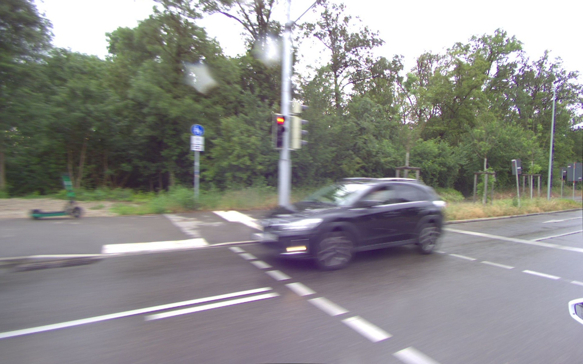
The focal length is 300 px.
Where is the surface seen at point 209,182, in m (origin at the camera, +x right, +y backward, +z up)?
(-3.98, -14.13, 0.07)

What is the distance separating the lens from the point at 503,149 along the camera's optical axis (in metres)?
28.5

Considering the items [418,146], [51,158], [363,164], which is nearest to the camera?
[51,158]

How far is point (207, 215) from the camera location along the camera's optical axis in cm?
1063

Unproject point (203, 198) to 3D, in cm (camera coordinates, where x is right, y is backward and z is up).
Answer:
(-356, -1180, -55)

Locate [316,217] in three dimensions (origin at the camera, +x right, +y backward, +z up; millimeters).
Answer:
(414, -5420, -587)

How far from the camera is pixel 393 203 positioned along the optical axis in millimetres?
5774

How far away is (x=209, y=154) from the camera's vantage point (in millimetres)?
16256

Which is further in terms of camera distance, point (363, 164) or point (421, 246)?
point (363, 164)

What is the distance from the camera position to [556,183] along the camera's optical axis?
41.2m

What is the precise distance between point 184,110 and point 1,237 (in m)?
9.39

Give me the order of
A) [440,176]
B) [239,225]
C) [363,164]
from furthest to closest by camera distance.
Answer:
[440,176], [363,164], [239,225]

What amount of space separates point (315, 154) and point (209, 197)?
236 inches

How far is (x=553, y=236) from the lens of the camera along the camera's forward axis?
8500 mm

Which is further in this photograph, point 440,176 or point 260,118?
point 440,176

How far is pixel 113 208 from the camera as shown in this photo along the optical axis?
1038 cm

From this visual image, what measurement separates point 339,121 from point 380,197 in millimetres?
13280

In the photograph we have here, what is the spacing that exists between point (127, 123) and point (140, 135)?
159 cm

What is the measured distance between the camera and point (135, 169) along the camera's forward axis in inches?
730

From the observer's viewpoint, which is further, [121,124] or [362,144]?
[362,144]

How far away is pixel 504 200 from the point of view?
49.9 ft

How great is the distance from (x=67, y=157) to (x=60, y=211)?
10.0m

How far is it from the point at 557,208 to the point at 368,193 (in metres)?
16.7
